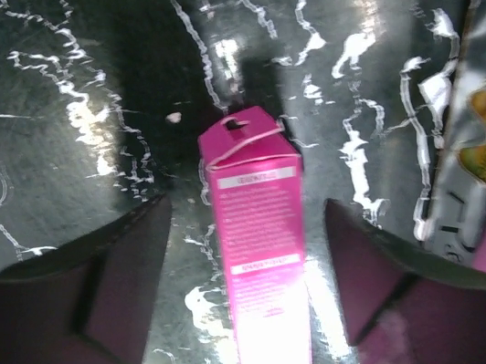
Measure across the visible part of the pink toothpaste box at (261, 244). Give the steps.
Actual size ≈ 3.2 cm
Edge pixels: (221, 252), (303, 236)
Size in pixels = √((303 - 221)² + (252 - 236)²) = 84 px
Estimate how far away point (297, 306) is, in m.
0.15
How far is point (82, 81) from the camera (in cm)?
13.7
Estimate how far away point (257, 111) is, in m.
0.15
